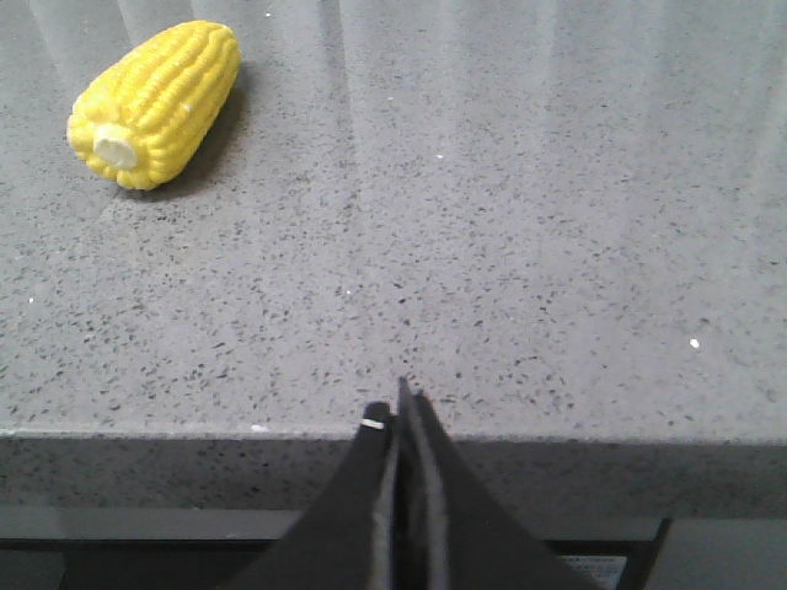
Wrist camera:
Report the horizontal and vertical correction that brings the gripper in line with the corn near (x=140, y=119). 4.2 in to the left, 1.8 in up.
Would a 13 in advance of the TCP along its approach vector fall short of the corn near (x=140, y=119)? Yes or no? No.
